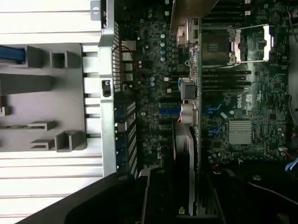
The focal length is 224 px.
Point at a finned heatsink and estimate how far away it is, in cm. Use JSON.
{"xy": [240, 131], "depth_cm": 41.5}
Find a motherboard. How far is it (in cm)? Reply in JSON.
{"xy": [246, 99], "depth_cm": 41.7}
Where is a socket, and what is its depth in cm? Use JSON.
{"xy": [248, 43], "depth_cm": 41.0}
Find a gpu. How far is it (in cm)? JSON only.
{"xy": [189, 94], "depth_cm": 14.3}
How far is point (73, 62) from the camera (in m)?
0.408
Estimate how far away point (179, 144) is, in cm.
13.2
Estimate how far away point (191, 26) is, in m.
0.137
